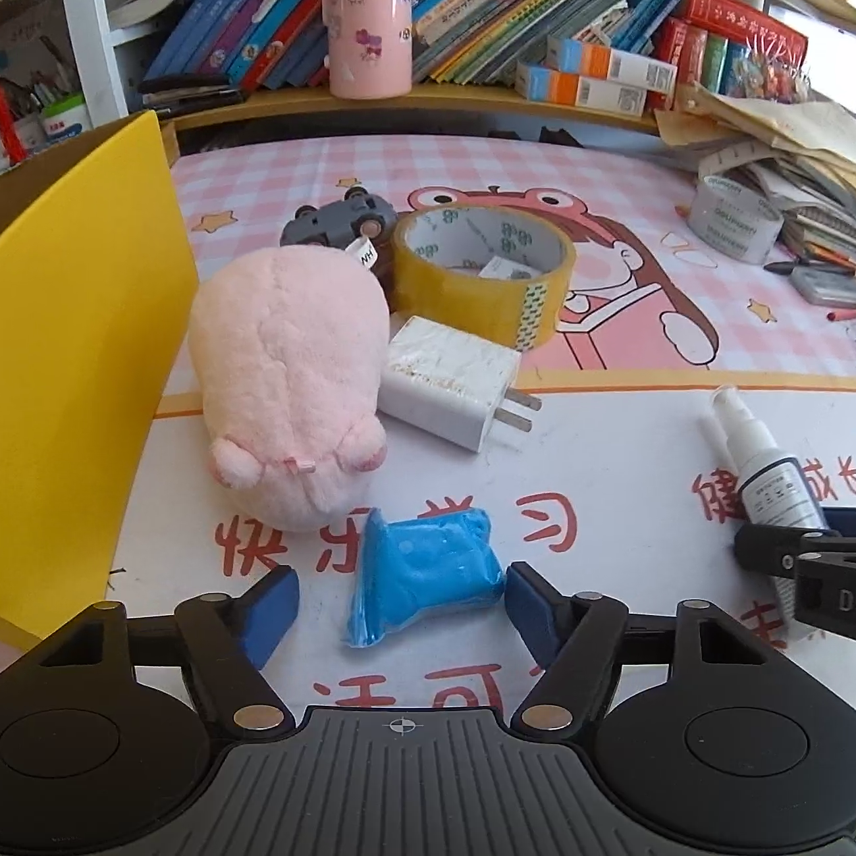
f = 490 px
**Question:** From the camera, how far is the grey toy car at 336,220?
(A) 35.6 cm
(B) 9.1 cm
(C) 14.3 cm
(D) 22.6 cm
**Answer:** (D)

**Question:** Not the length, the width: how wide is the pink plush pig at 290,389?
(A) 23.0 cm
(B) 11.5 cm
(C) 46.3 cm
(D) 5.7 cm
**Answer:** (D)

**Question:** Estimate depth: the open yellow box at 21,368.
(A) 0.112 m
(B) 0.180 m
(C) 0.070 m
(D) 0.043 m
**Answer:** (A)

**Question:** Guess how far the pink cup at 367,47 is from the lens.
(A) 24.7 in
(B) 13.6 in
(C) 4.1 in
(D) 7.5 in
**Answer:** (B)

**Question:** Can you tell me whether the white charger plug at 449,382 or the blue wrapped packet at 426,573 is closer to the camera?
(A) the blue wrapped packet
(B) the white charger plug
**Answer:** (A)

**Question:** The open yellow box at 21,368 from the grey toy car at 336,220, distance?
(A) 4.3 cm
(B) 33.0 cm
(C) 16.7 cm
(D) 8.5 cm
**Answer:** (C)

